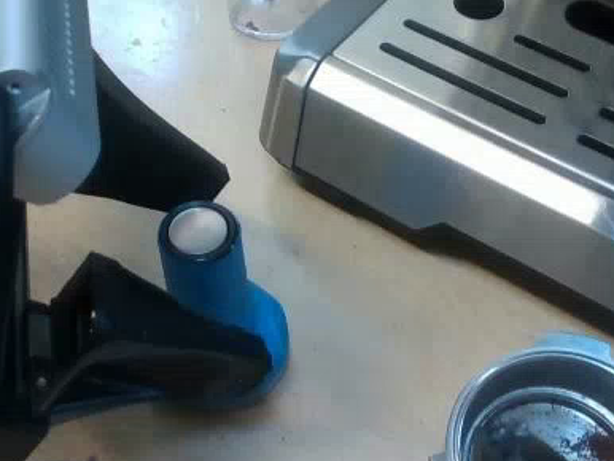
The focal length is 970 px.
Judging from the image, how far is the point at x=379, y=42 from the espresso machine at x=571, y=104?
=> 2.8 inches
I want to know how far the point at x=261, y=96 is from the camera.
=> 16.8 inches
How far off is the point at x=466, y=209 from whoever took this picture?
=> 13.3 inches
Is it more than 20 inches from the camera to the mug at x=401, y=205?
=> No mug visible
